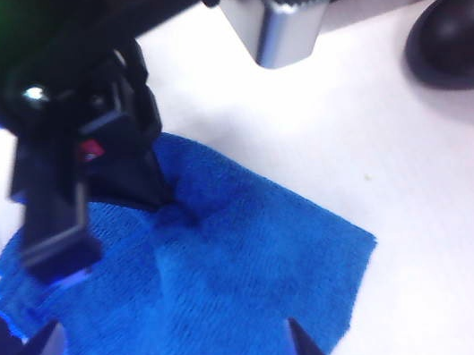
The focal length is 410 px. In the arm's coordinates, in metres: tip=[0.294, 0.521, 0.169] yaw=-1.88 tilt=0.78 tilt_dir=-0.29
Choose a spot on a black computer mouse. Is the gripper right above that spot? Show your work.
Black computer mouse: at (457, 33)
Where the gripper would land: (199, 291)
Offset right in the image ≈ 0.130 m
Offset up in the image ≈ 0.130 m
Image right, in the arm's axes = (cos(yaw), sin(yaw)) = (cos(-1.88), sin(-1.88)) = (-0.304, -0.953)
Image up, in the arm's axes = (-sin(yaw), cos(yaw)) = (0.953, -0.304)
Move = offset right × image right + offset up × image up = 0.130 × (-0.304, -0.953) + 0.130 × (0.953, -0.304) = (0.084, -0.163) m
Target = tip + move = (0.294, 0.521) + (0.084, -0.163) = (0.378, 0.358) m
Distance to move = √(0.084² + (-0.163)²) = 0.183 m
Lined up (within 0.02 m)? 0.183 ≥ 0.02, so no
